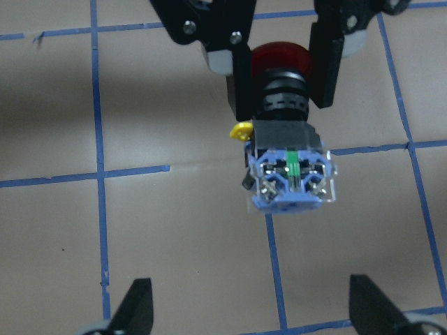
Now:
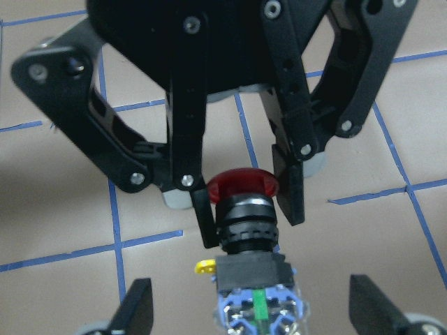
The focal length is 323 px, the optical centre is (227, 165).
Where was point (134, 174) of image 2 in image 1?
moved
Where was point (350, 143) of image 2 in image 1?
[355, 92]
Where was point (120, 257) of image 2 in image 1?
[102, 187]
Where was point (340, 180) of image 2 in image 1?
[340, 130]
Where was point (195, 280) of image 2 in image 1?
[178, 217]
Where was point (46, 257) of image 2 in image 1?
[24, 179]
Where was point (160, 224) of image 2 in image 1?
[146, 157]
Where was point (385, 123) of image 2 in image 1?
[397, 75]
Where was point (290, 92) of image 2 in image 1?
moved
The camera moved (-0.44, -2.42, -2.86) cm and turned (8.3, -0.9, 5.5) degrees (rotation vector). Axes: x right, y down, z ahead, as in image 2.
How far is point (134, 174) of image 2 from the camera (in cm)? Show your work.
In image 1: it moved, so can't triangulate
Depth ≈ 14.7 cm
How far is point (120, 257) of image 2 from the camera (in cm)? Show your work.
In image 1: (102, 187)
Lens distortion: small
Without the rotation = (102, 187) rotated by (-8.3, 0.9, -5.5) degrees = (110, 246)
Disparity in y = 246 − 257 = -11 px
Pixels from centre = 246 − 165 = 81 px
Depth = (focal length × move down − pixels from centre × move ahead) ÷ disparity = (323 × (-2.42) − 81 × (-2.86)) ÷ (-11) = (-781.66 − (-231.66)) ÷ (-11) = -550 ÷ (-11) = 50.0 cm
